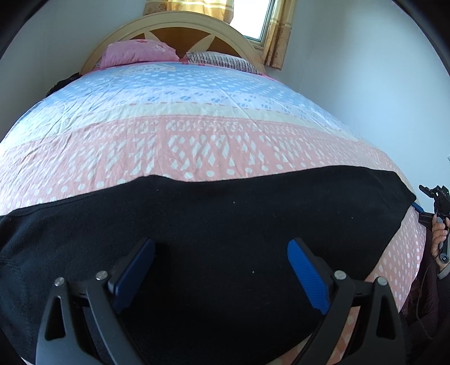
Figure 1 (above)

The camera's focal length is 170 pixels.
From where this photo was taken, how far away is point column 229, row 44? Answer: Around 123.8 cm.
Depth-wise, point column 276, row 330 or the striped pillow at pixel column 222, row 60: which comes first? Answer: Point column 276, row 330.
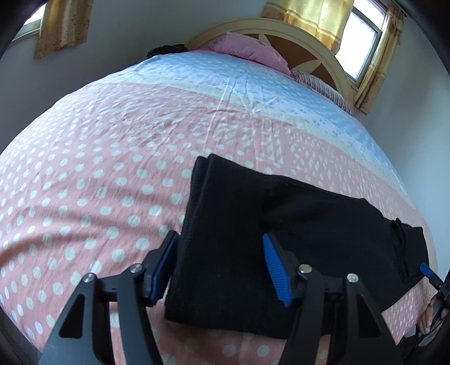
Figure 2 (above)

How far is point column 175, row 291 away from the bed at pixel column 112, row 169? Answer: Around 11.6 cm.
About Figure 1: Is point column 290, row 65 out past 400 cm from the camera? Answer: No.
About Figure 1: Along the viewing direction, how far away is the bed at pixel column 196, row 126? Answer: Around 26.3 cm.
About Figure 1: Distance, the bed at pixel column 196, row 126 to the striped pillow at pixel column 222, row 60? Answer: Around 132.0 cm.
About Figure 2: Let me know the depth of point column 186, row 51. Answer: Around 121.1 cm.
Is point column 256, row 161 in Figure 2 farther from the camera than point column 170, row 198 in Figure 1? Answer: Yes.
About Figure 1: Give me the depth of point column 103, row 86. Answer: Around 41.6 cm.
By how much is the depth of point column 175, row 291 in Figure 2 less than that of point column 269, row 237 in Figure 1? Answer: 5.1 cm.
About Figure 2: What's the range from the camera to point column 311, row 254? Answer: Around 12.4 cm.
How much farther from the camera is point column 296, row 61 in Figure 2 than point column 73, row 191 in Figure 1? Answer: 106.2 cm.
